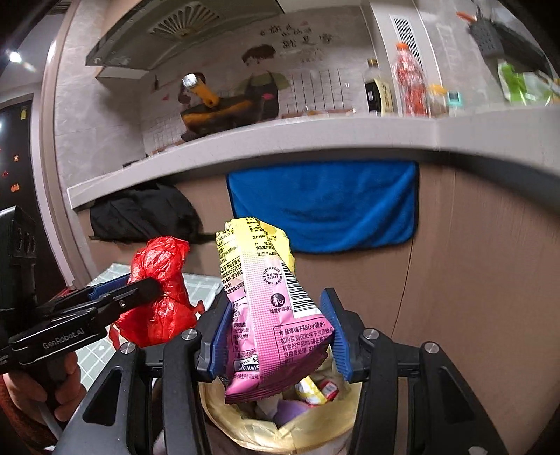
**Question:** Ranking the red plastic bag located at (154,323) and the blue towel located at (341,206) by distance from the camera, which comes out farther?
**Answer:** The blue towel

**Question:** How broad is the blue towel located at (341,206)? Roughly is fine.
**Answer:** 17 cm

